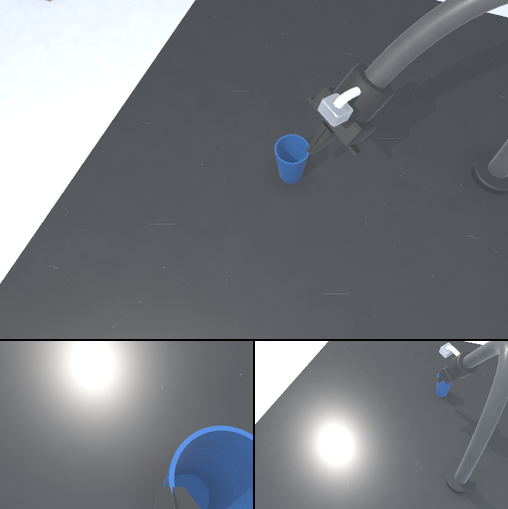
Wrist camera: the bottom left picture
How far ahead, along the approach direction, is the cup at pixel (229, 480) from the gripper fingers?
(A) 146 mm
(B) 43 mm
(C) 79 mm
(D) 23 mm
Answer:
C
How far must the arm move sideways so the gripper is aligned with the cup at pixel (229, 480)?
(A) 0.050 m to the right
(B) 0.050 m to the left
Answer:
A
